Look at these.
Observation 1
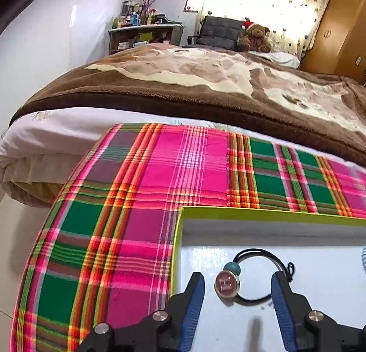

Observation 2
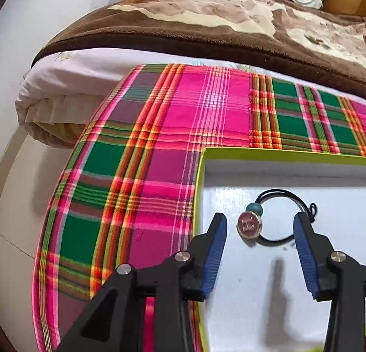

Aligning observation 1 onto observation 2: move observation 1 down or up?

up

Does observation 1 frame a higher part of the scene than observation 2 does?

yes

